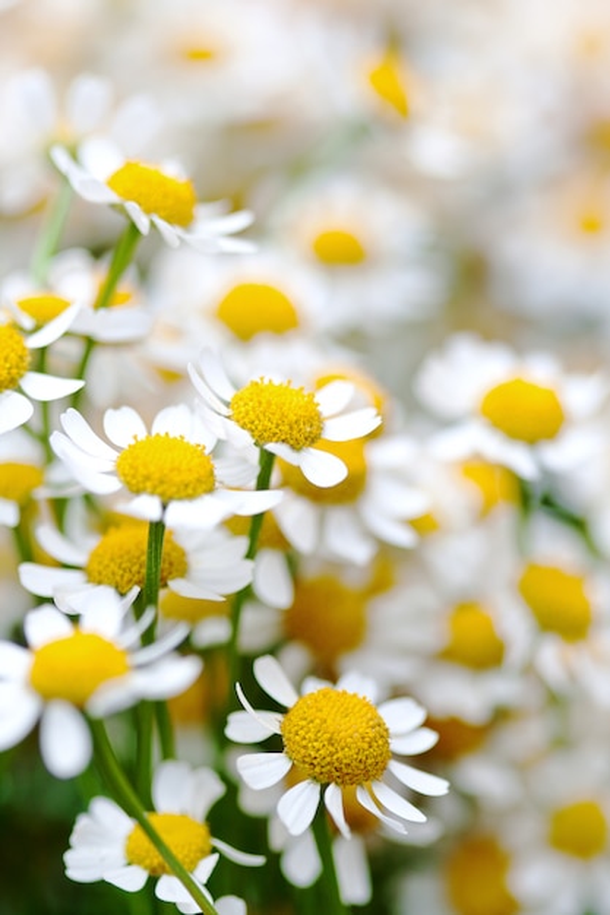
Whats the length of the white daisy at (160, 467)
Measure in metres.
Answer:
It comes to about 0.020 meters.
Checking: how far is the white daisy at (160, 467) from my camera right now (metres)?
Answer:
It's 0.169 meters away.
How far off is the green stem at (50, 234) from whoever took this picture (metres)?
Answer:
It's roughly 0.219 meters from the lens.
